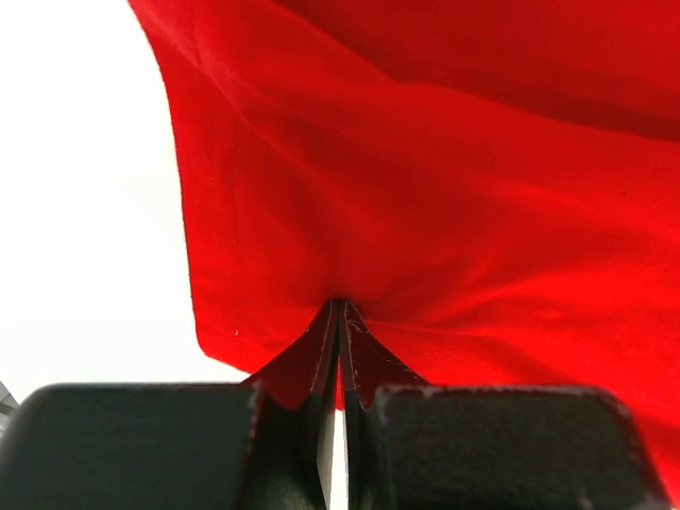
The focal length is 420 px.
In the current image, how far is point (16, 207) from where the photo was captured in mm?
177

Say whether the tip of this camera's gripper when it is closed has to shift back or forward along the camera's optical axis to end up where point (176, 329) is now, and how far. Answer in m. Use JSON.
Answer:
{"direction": "forward", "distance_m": 0.044}

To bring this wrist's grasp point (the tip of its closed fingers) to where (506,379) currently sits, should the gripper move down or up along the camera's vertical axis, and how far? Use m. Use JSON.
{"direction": "down", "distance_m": 0.022}

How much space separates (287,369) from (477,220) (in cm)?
6.2

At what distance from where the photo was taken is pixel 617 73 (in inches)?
3.20

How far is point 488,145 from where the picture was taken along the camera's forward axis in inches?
3.78

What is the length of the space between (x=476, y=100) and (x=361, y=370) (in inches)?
2.52

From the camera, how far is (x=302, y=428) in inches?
1.75

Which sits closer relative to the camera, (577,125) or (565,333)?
(577,125)

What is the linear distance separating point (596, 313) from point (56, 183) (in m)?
0.191

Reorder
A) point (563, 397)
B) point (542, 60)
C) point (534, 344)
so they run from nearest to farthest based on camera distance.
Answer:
point (563, 397) → point (542, 60) → point (534, 344)

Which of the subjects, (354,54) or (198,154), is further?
(198,154)

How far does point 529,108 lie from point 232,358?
0.493 ft

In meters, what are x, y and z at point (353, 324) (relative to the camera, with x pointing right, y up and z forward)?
(0.003, -0.018, 0.117)

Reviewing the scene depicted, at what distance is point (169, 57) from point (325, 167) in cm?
5.2

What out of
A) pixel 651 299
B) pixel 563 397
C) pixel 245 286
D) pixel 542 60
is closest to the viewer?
pixel 563 397

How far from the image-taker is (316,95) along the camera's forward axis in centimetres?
10.2

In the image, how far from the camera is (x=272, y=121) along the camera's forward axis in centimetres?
11.1

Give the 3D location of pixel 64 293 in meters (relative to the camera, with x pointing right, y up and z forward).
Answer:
(-0.141, -0.016, 0.209)

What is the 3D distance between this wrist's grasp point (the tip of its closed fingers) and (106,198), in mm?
96

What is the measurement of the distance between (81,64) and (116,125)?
0.062 ft

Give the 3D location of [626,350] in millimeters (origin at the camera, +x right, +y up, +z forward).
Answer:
(81, -25, 118)

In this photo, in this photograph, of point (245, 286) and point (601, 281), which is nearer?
point (601, 281)

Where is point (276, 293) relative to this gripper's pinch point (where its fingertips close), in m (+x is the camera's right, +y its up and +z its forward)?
(-0.022, 0.006, 0.001)

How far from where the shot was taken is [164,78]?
0.116 metres

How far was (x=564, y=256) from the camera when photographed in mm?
108

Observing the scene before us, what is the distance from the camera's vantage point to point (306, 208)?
0.415 ft
